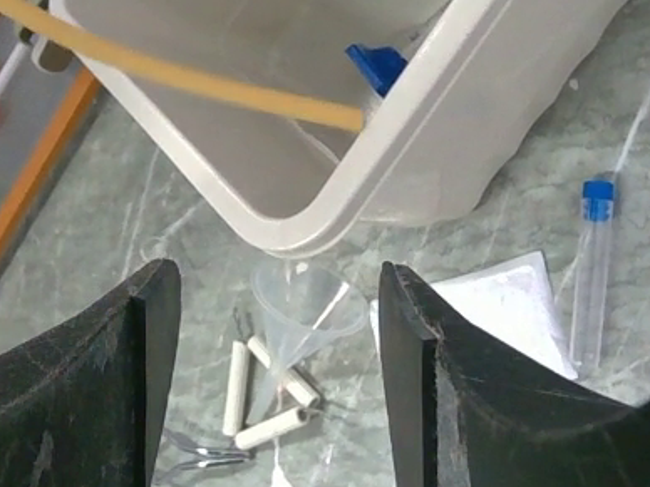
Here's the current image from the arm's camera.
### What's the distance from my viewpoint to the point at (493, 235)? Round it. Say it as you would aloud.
fourteen inches

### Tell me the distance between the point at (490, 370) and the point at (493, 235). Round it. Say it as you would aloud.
eleven inches

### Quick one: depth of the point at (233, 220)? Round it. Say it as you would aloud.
ten inches

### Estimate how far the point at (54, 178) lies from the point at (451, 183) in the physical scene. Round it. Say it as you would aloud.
fifteen inches

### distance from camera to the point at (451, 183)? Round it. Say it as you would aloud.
twelve inches

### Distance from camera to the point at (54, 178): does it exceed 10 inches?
yep

